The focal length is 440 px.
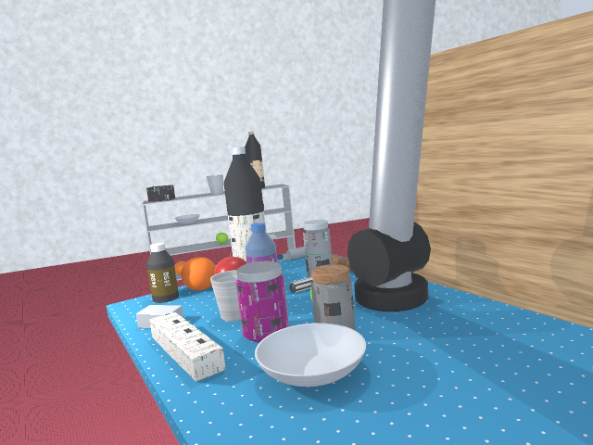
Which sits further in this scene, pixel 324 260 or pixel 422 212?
pixel 422 212

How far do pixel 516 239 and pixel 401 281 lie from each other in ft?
1.426

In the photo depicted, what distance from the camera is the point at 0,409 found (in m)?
1.767

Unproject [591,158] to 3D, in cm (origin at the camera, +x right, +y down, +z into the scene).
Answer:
(59.8, -13.1, 89.2)

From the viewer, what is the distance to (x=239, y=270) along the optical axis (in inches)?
28.26

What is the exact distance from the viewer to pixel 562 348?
0.608 meters

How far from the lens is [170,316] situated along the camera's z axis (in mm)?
767

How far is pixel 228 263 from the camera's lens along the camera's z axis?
37.29 inches

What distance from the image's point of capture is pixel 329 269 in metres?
0.702

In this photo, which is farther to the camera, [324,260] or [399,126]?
[324,260]

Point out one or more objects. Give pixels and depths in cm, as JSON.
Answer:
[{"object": "bottle", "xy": [243, 200], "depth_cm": 101.6}, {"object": "cup", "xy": [226, 295], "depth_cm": 79.4}, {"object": "jar", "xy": [317, 245], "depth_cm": 96.9}]

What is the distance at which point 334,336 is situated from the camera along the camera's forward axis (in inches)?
25.99

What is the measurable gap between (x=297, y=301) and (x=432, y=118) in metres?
0.671

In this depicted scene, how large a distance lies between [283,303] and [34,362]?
1.983m

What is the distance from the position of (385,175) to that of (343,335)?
0.278 m

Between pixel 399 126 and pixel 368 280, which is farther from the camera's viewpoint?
pixel 368 280

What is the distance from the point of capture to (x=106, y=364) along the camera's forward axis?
81.05 inches

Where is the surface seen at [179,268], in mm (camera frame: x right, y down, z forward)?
(-627, 246, 2356)
